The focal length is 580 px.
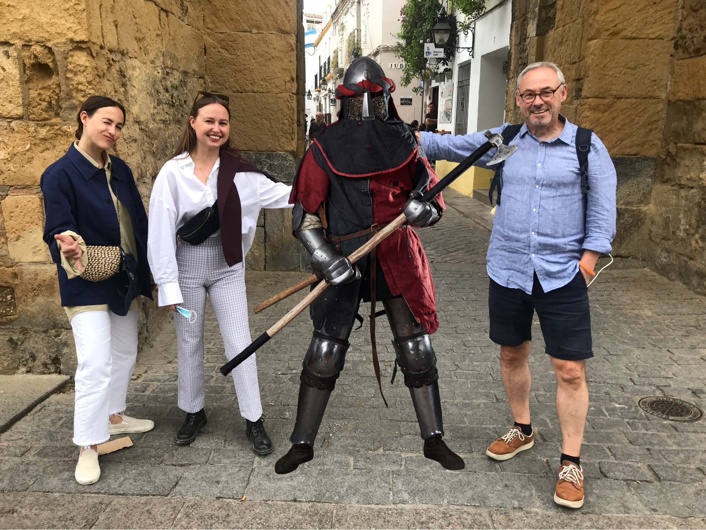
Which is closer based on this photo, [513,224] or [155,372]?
[513,224]

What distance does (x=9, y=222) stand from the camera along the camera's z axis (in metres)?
3.69

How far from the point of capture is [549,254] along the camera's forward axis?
2584 millimetres

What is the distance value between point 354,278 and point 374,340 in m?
0.45

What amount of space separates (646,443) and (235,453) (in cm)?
212

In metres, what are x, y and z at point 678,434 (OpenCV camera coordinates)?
(1.74, 0.90, 3.12)

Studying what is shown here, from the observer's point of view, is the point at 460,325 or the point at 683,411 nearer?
the point at 683,411

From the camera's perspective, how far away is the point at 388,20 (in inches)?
979

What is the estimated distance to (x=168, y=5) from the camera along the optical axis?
4.86 metres

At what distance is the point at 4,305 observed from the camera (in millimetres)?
3836

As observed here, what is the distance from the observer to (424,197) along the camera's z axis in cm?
246

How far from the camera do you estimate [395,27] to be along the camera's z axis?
25.1 meters

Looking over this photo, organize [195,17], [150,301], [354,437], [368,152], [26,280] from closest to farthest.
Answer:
[368,152]
[354,437]
[26,280]
[150,301]
[195,17]

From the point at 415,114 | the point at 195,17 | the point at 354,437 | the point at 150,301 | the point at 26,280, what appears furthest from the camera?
the point at 415,114

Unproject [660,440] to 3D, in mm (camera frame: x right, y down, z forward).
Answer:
(1607, 918, 3055)

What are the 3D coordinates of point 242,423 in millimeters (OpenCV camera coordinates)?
(-618, 890, 3283)

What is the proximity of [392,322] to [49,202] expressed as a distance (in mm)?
1632

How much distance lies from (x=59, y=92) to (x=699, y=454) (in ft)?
13.4

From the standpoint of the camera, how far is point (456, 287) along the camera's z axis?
6039 millimetres

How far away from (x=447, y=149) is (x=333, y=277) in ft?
3.08

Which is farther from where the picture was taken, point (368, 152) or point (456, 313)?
point (456, 313)

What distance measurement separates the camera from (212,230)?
2.87 metres

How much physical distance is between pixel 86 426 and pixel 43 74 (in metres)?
2.16
